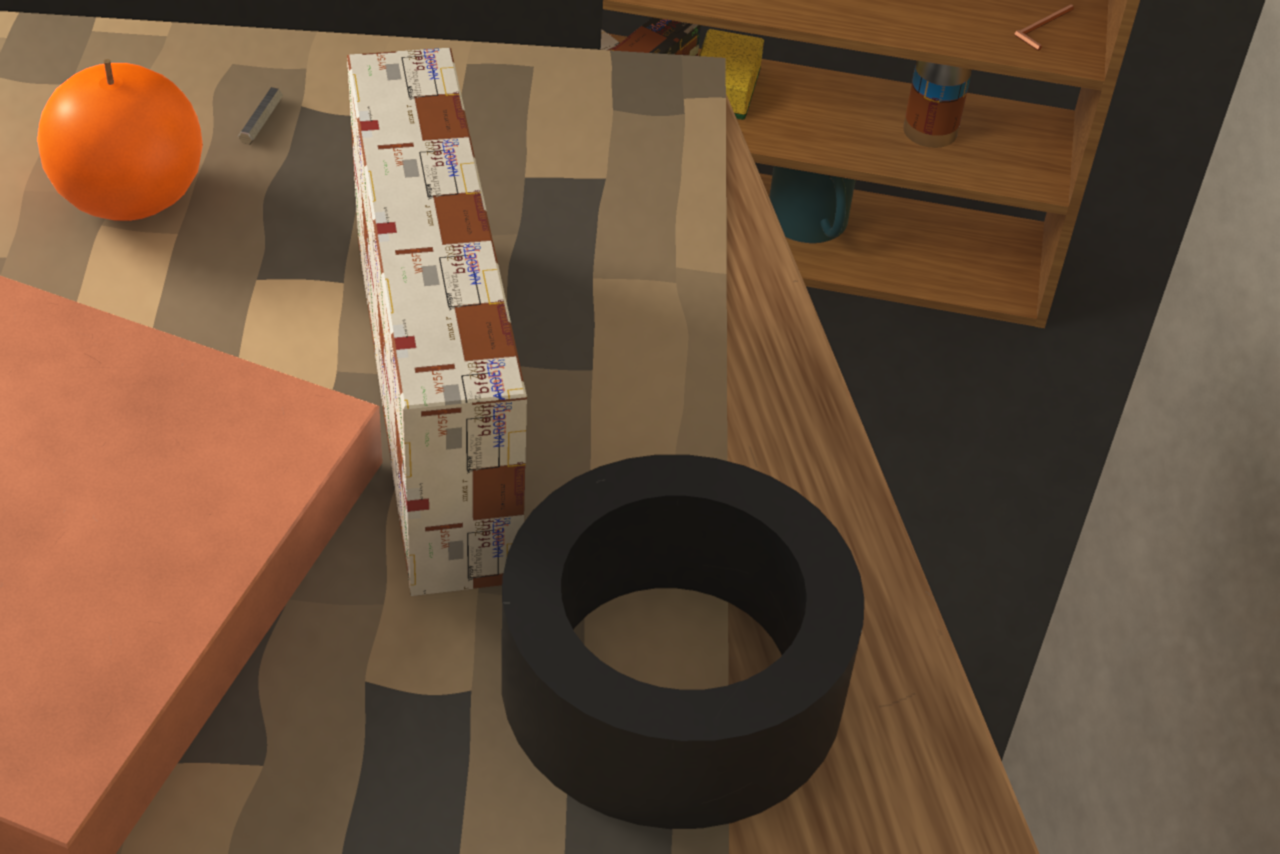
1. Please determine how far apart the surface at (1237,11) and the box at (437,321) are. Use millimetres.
1977
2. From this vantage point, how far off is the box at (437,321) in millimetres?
614
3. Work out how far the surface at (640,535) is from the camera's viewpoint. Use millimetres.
640
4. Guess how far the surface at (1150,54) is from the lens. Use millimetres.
2295
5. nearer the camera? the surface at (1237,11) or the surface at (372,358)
surface at (372,358)
